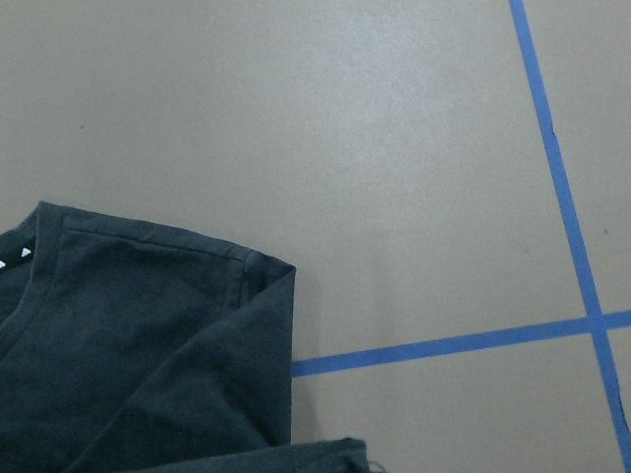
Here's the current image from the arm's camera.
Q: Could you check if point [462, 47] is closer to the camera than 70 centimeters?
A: Yes.
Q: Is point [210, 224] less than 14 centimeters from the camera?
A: No.
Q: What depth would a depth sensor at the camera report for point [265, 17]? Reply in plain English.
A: About 36 centimeters.
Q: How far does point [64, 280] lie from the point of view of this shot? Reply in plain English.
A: Roughly 33 centimeters.
